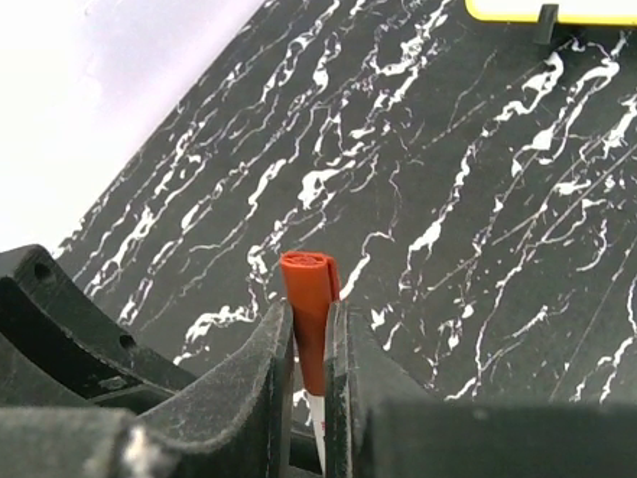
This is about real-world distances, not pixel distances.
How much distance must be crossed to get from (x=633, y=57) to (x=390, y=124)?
0.628 ft

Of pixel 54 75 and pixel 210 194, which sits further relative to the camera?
pixel 54 75

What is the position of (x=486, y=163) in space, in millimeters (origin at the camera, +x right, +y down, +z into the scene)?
(125, -56, 418)

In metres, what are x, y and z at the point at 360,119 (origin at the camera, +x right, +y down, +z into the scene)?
(0.038, -0.107, 0.508)

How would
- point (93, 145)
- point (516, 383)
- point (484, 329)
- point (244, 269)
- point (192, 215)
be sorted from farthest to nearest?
point (93, 145), point (192, 215), point (244, 269), point (484, 329), point (516, 383)

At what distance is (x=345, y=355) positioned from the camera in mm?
102

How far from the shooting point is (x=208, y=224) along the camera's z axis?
1.712 feet

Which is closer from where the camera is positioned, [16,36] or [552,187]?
[552,187]

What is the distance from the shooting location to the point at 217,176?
0.556m

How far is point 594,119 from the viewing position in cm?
39.6

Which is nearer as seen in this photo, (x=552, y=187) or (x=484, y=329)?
(x=484, y=329)

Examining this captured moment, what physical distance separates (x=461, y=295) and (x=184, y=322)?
22.8 centimetres

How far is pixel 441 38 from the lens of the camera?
52.0 cm

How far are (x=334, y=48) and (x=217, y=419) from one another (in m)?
0.559

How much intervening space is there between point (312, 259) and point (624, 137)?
1.055 ft

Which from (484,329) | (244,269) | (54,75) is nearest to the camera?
(484,329)

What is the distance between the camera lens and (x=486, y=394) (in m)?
0.325

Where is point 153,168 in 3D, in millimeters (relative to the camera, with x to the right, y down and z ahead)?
(-174, -75, 614)

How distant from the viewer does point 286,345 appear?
111 mm

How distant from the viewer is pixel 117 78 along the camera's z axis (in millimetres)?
636

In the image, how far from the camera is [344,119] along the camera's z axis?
51.8 cm

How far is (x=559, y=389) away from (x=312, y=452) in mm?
190

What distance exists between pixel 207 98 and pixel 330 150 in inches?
8.27
